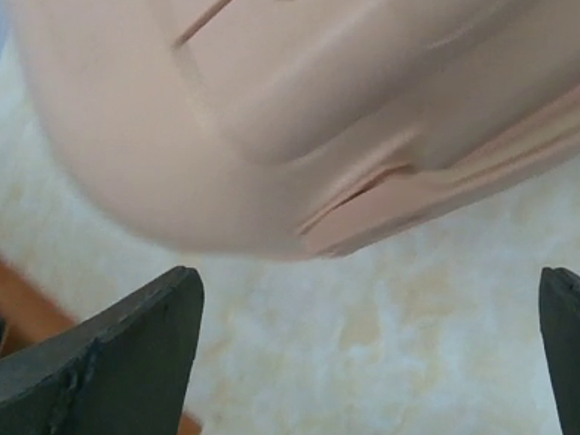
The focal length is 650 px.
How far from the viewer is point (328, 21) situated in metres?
0.171

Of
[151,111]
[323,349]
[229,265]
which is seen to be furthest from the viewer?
[229,265]

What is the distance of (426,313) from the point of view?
1.235 feet

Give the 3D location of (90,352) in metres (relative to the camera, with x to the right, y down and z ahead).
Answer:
(-0.028, 0.019, 0.095)

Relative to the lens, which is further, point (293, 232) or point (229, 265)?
point (229, 265)

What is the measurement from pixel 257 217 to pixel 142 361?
4.74 inches

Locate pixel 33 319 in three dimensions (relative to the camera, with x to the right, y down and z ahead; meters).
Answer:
(-0.199, 0.079, 0.535)

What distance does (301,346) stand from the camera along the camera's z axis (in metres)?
0.427

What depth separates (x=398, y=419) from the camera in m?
0.385

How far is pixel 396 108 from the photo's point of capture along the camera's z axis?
0.637 ft

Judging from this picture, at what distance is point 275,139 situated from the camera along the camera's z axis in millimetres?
198

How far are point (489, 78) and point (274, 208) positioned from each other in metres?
0.083

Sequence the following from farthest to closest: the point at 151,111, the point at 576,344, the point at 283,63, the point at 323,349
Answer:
the point at 323,349
the point at 151,111
the point at 283,63
the point at 576,344

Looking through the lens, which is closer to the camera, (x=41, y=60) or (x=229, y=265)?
(x=41, y=60)

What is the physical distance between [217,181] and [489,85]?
9.2 centimetres

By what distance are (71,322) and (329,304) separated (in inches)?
9.69

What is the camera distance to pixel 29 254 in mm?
596

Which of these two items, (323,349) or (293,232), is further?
(323,349)

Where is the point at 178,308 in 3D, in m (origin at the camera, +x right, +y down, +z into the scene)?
(-0.021, 0.017, 0.128)

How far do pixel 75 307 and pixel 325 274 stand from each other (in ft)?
0.802

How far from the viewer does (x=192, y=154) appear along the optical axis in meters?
0.209

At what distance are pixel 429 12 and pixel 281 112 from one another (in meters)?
0.052

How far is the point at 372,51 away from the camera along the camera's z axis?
0.173 m
